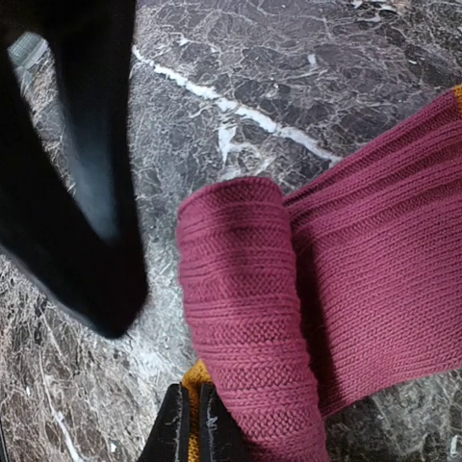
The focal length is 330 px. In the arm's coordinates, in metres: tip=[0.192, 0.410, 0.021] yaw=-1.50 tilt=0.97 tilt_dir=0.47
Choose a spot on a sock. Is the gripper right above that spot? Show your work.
Sock: at (397, 235)
Where the gripper would land: (194, 398)
Offset right in the picture: about 0.066 m
Offset up in the picture: about 0.040 m
Picture right, in the arm's axes = (cos(yaw), sin(yaw)) = (cos(-1.50), sin(-1.50)) = (0.071, -0.997)
Picture up, in the arm's axes = (-sin(yaw), cos(yaw)) = (0.997, 0.071)
Move = offset right * picture right + offset up * picture up = 0.066 * (0.071, -0.997) + 0.040 * (0.997, 0.071) = (0.045, -0.063) m
Goal = tip + move = (0.192, 0.410) + (0.045, -0.063) = (0.237, 0.347) m
Length of the move = sqrt(0.045^2 + (-0.063)^2) = 0.077 m
Lined up (within 0.02 m)? 0.077 >= 0.02, so no
